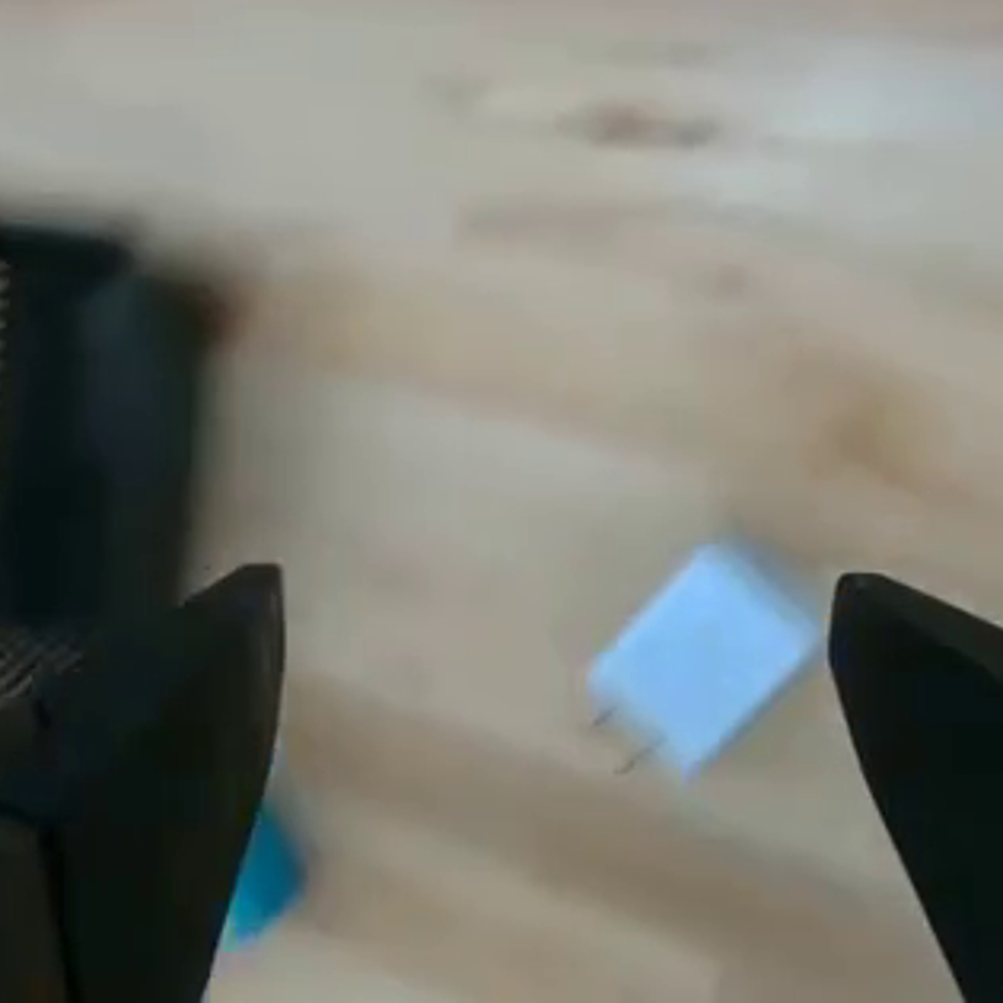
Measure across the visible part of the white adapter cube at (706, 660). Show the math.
True size ≈ 3.5 cm
Opposite edges: (646, 605), (759, 709)
Size in pixels = √((759 − 646)² + (709 − 605)²) = 154 px
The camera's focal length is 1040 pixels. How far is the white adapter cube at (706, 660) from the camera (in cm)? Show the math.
Distance from the camera = focal length × true size / size in pixels = 1040 × 3.5 / 154 = 23.6 cm
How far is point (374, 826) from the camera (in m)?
0.309
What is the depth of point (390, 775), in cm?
30.5
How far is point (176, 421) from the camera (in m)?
0.311
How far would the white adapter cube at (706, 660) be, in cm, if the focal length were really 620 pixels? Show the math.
Distance from the camera = focal length × true size / size in pixels = 620 × 3.5 / 154 = 14.1 cm
